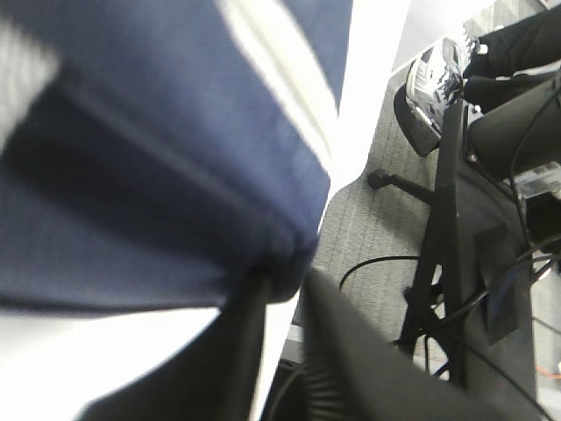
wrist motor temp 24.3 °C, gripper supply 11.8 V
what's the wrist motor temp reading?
24.3 °C
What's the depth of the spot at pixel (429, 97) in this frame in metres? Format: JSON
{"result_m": 0.985}
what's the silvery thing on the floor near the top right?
It looks like a shoe, probably a sneaker.
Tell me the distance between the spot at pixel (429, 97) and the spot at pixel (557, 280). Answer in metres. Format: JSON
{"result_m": 1.387}
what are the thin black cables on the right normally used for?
They normally carry power or data between devices.
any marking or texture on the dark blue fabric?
Yes, it has rows of small pale flecks, like stitching or a coarse weave.
